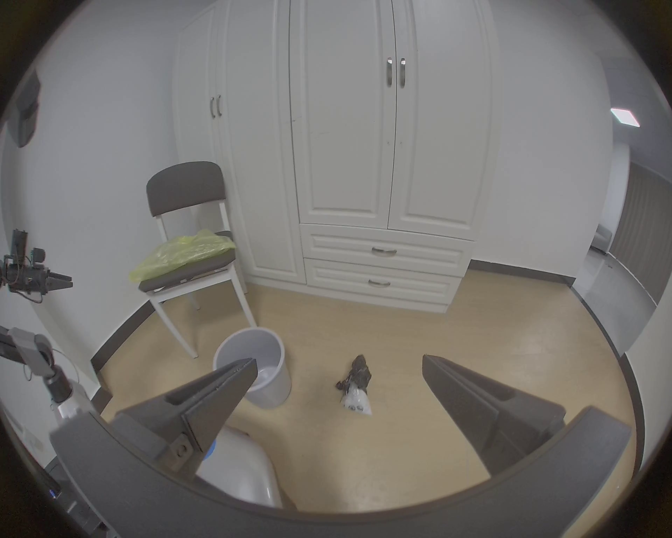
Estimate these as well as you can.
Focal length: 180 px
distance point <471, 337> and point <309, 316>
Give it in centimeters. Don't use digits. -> Eighty-five centimetres.
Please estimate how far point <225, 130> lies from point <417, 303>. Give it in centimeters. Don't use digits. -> One hundred thirty centimetres.
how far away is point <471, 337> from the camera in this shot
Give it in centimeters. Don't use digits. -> Seventy-six centimetres.
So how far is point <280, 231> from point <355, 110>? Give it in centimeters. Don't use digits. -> Sixty-two centimetres.
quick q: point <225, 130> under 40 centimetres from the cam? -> No.
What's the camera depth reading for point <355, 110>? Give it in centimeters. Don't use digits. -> Fifty-two centimetres.
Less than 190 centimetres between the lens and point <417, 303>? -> Yes.
